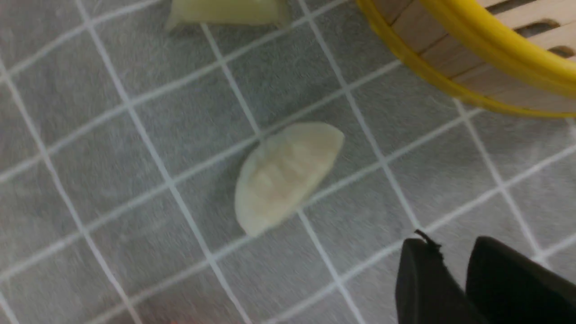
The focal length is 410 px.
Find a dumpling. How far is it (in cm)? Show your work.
Pixel: (286, 167)
Edges: (237, 218), (328, 124)
Apparent span = sqrt((328 - 237)^2 + (218 - 124)^2) = 131 px
True span ≈ 6.6 cm
Depth = focal length * true span / apparent span = 410 * 6.6 / 131 = 20.7 cm
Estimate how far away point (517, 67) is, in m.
0.15
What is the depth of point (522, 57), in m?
0.15
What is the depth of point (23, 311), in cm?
19.9
